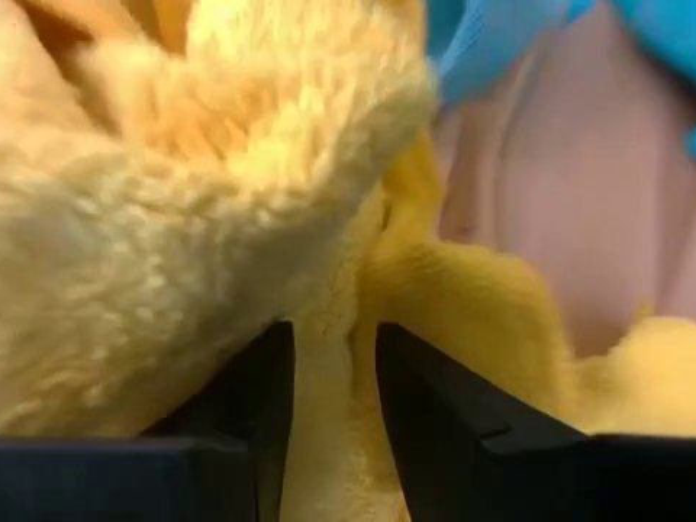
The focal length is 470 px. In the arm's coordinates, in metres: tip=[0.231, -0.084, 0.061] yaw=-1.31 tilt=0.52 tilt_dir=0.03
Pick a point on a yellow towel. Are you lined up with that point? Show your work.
Yellow towel: at (121, 248)
Going straight down, the gripper lands at: (300, 344)
Offset right in the picture ≈ -0.042 m
Offset up in the picture ≈ 0.015 m
Picture right, in the arm's axes = (cos(yaw), sin(yaw)) = (cos(-1.31), sin(-1.31)) = (0.258, -0.966)
Picture up, in the arm's axes = (-sin(yaw), cos(yaw)) = (0.966, 0.258)
Move = offset right × picture right + offset up × picture up = -0.042 × (0.258, -0.966) + 0.015 × (0.966, 0.258) = (0.004, 0.044) m
Goal = tip + move = (0.231, -0.084) + (0.004, 0.044) = (0.235, -0.040) m
Length of the move = √(0.004² + 0.044²) = 0.044 m
Lined up (within 0.02 m)? 0.044 ≥ 0.02, so no
